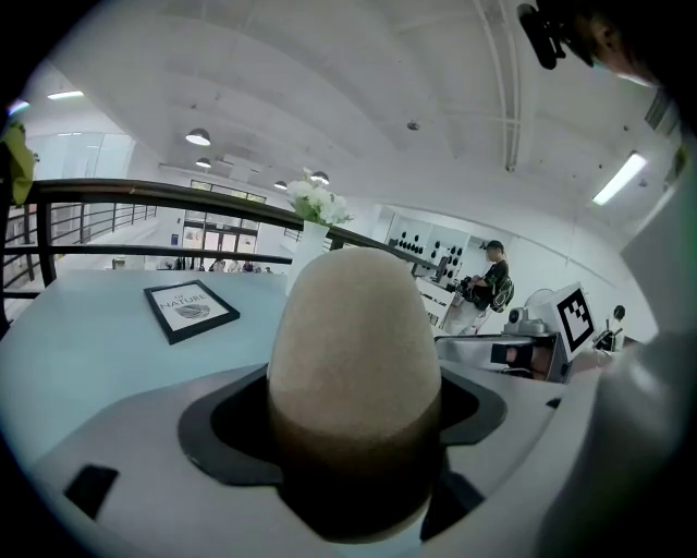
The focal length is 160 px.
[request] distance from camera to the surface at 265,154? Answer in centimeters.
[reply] Somewhere near 374.6 centimeters.
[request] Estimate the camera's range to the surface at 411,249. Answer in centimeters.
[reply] 518.5 centimeters or so.
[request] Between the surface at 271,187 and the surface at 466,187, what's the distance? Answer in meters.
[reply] It comes to 5.934 meters.
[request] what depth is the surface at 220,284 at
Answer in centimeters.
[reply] I'd say 40.6 centimeters.
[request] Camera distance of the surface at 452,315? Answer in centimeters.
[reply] Roughly 154.2 centimeters from the viewpoint.
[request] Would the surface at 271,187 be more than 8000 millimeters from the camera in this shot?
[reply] Nope
